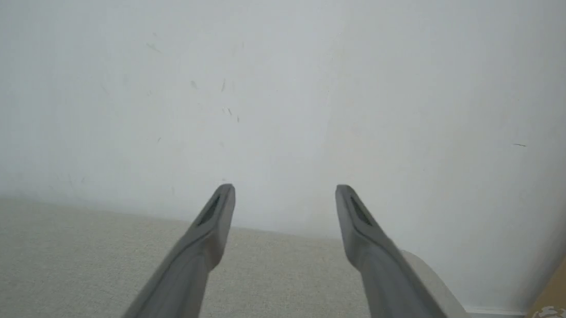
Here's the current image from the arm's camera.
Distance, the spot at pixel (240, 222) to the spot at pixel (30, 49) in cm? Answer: ~60.7 cm
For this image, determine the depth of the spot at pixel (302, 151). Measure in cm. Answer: ~58.8 cm
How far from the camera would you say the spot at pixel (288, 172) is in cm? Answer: ~60.2 cm
